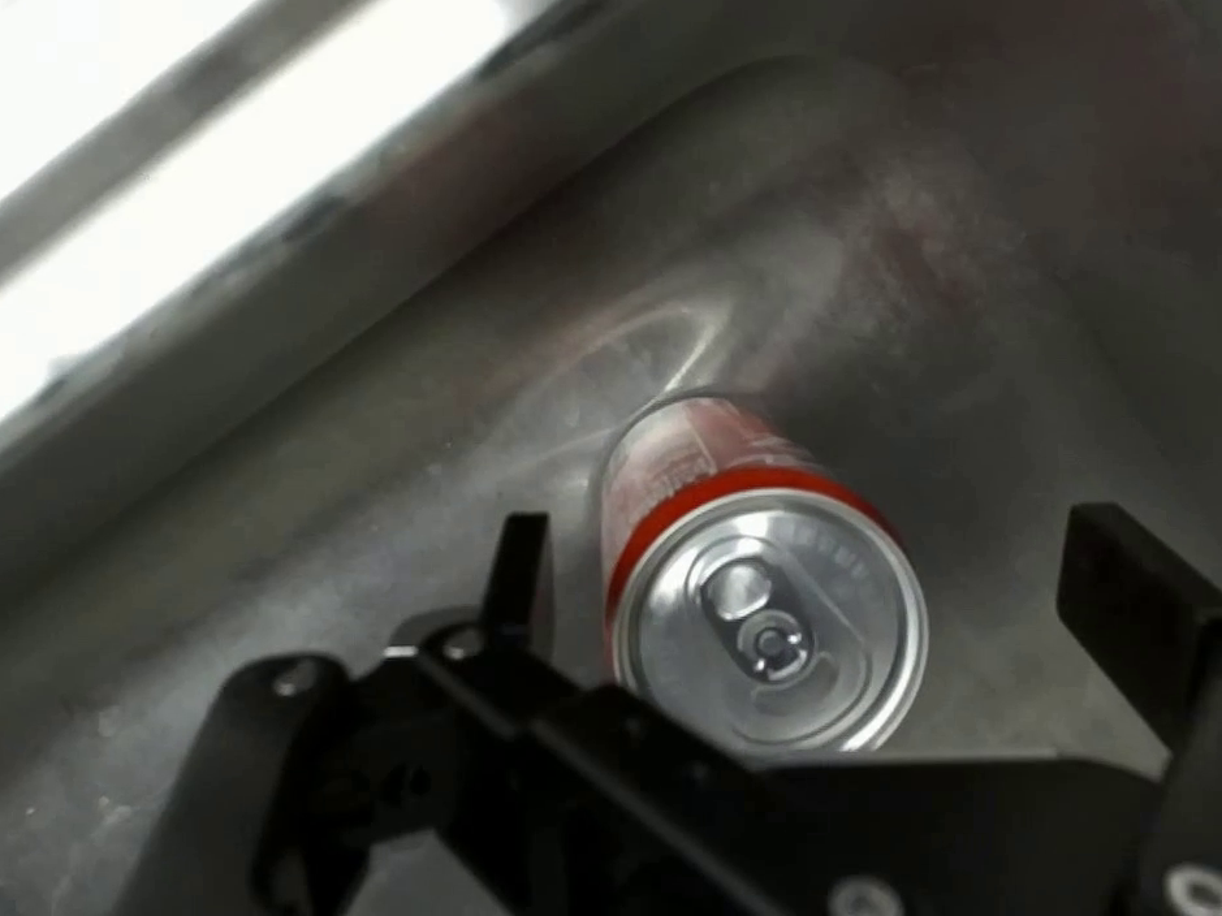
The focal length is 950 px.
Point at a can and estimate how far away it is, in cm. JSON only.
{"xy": [767, 605], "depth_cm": 16.2}
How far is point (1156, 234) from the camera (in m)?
0.180
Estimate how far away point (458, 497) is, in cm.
26.0
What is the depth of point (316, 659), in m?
0.111
